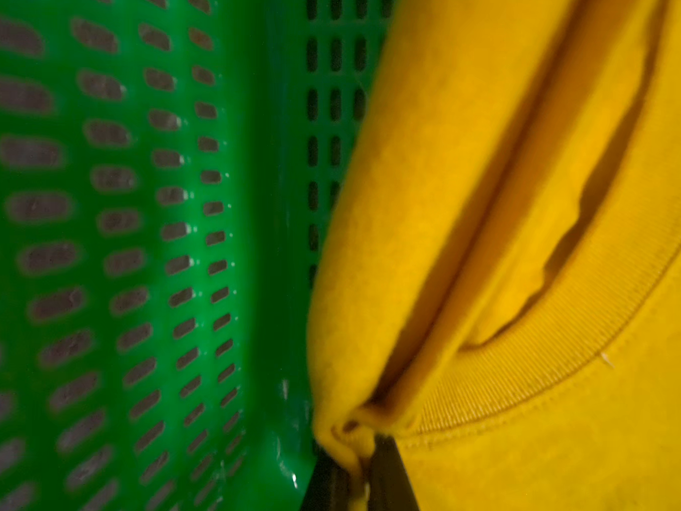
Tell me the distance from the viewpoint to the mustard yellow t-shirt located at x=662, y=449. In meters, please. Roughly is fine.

Roughly 0.10 meters from the viewpoint.

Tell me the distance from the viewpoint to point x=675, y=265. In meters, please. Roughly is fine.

Roughly 0.09 meters from the viewpoint.

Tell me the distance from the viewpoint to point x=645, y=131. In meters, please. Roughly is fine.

Roughly 0.08 meters from the viewpoint.

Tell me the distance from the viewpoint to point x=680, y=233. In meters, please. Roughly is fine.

Roughly 0.08 meters from the viewpoint.

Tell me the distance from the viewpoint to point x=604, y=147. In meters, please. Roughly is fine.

Roughly 0.08 meters from the viewpoint.

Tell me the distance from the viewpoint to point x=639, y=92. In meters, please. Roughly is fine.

Roughly 0.07 meters from the viewpoint.

